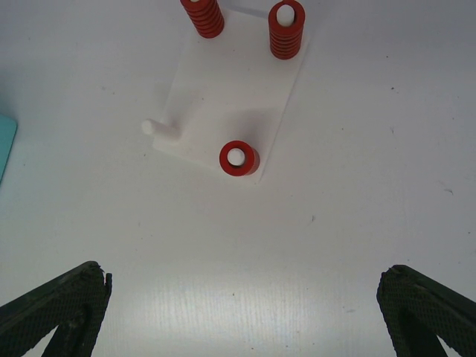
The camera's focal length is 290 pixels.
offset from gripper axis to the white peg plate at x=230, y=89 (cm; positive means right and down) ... [-1.0, -2.2]
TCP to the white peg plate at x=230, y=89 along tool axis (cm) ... 24.1
